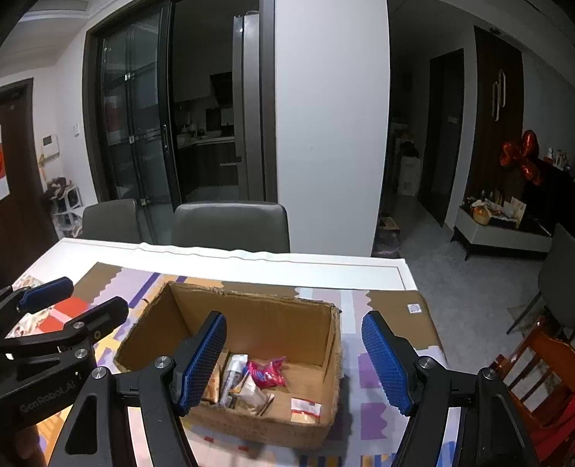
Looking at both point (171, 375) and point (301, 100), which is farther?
point (301, 100)

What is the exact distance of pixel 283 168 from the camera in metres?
1.286

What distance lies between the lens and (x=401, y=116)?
3123mm

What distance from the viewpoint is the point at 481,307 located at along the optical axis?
4.131ft

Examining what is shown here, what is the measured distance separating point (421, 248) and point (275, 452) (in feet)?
7.094

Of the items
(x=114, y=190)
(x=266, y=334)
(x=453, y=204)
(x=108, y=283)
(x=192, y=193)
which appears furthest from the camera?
(x=192, y=193)

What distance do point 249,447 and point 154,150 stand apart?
174.8cm

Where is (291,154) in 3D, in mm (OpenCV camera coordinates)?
(21, -425, 1244)

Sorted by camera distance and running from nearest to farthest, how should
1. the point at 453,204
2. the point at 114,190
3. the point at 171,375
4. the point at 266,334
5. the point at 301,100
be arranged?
the point at 171,375 → the point at 266,334 → the point at 301,100 → the point at 114,190 → the point at 453,204

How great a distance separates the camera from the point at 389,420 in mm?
238

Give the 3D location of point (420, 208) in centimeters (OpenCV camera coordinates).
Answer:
(174.9, -35.8, 281.8)

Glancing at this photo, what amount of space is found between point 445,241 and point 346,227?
142.8cm

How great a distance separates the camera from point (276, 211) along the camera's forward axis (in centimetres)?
65.7

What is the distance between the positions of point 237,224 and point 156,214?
137.3 cm

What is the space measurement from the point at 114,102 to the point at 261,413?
6.734 ft

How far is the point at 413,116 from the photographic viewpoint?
2.910 meters

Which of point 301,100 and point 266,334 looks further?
point 301,100

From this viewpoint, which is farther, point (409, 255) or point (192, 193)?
point (192, 193)

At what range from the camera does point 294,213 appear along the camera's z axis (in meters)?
1.409

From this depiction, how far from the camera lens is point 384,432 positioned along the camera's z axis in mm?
223

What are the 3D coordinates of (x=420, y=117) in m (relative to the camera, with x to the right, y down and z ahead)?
(1.889, -1.721, 2.782)

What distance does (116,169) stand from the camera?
1.539m

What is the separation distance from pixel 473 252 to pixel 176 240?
94.55 inches
